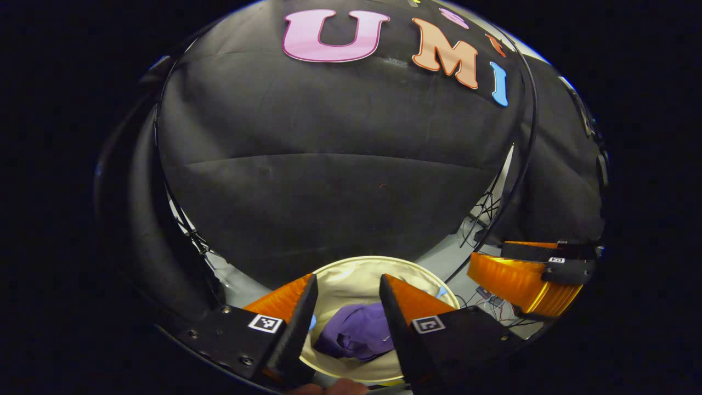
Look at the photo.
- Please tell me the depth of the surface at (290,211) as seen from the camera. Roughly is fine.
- 19 in
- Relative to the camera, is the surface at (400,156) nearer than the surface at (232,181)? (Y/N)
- N
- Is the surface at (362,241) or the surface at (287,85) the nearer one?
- the surface at (287,85)
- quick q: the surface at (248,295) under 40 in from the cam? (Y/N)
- Y
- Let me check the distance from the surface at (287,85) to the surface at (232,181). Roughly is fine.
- 12 in
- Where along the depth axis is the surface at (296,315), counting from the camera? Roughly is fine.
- 3 in
